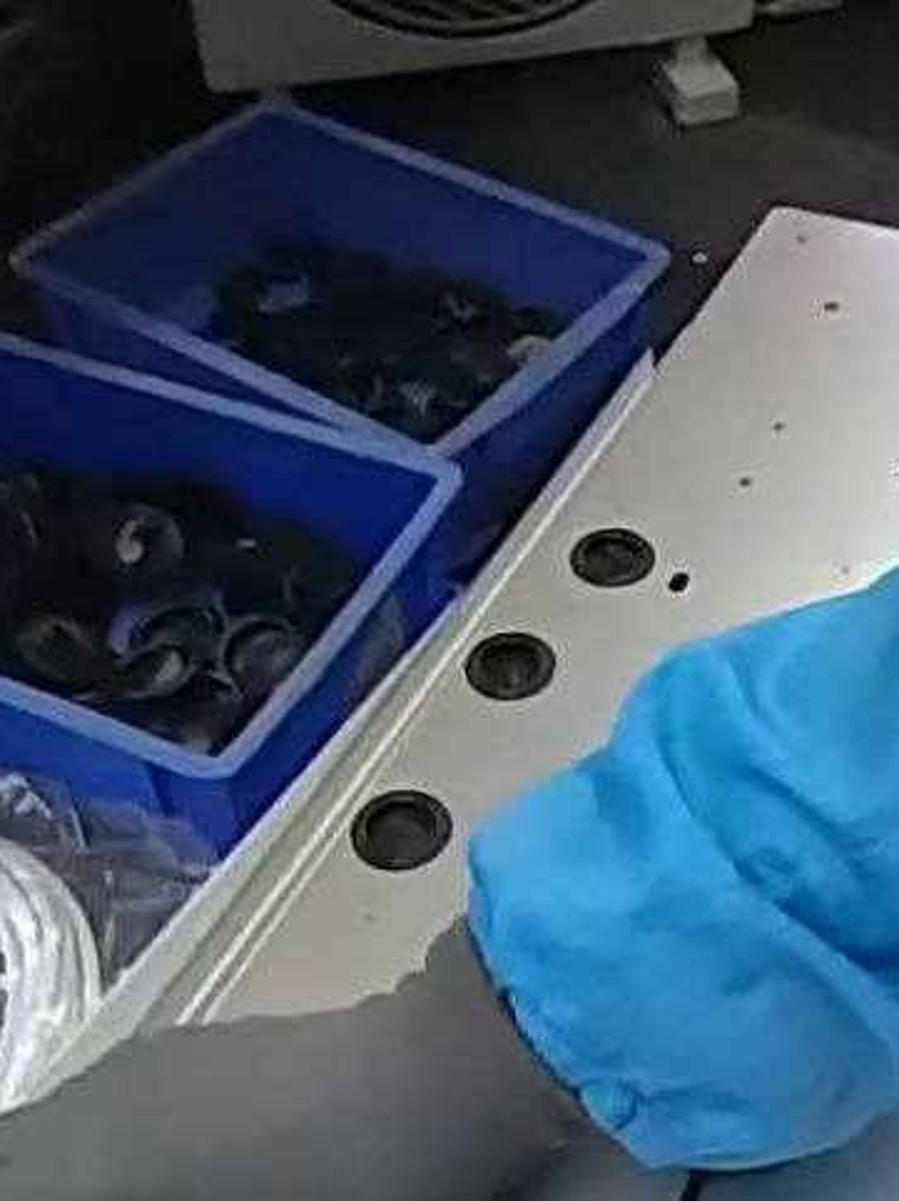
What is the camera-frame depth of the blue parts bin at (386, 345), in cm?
90.0
